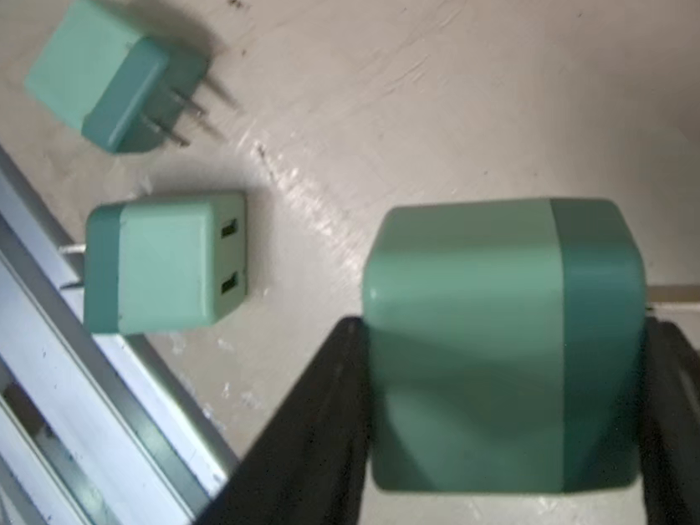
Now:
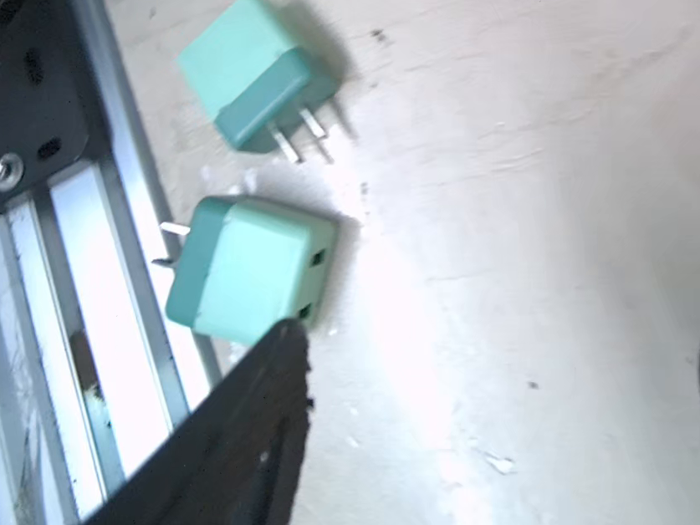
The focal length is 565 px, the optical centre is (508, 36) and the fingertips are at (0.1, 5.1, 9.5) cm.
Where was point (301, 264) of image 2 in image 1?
[210, 238]
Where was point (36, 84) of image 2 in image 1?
out of view
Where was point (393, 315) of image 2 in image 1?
[320, 257]
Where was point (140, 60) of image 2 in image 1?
out of view
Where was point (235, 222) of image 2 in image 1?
[131, 221]
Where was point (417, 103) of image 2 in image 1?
[292, 55]
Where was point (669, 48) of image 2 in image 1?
out of view
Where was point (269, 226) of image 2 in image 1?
[167, 213]
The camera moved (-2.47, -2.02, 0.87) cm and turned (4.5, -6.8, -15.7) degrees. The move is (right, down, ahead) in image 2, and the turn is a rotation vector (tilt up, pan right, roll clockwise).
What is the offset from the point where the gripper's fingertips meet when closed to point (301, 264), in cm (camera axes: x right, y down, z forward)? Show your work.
Match in image 1: (210, 238)
Lens distortion: small
With the camera's turn undone = (210, 238) rotated by (-4.5, 6.8, 15.7) degrees = (237, 198)
Shift in y = 198 - 264 = -66 px
Pixels from centre = 198 - 36 = 162 px
Depth = (focal length * move down - pixels from centre * move ahead) / shift = (565 * (-2.02) - 162 * 0.87) / (-66) = (-1141.3 - 140.94) / (-66) = -1282.24 / (-66) = 19.4 cm
Right of the camera: about -7.1 cm
Down from the camera: about 7.3 cm
From the fingertips = (right, down, depth) - fingertips = (-7.1, 7.3, 19.4) - (0.1, 5.1, 9.5) = (-7.2, 2.2, 9.9) cm
Between the fingers? no
